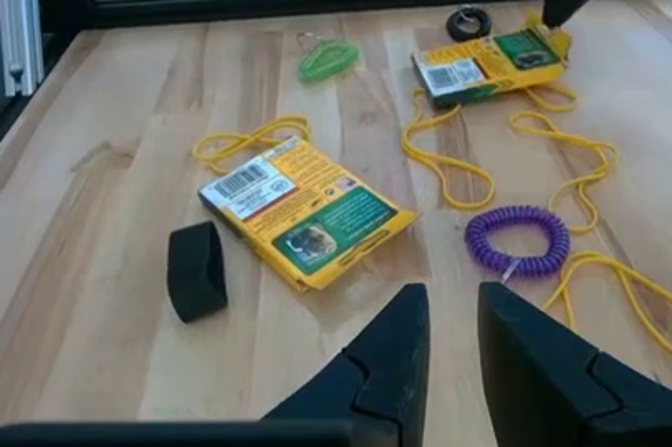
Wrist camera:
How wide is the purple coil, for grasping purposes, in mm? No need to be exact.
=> 55 millimetres.
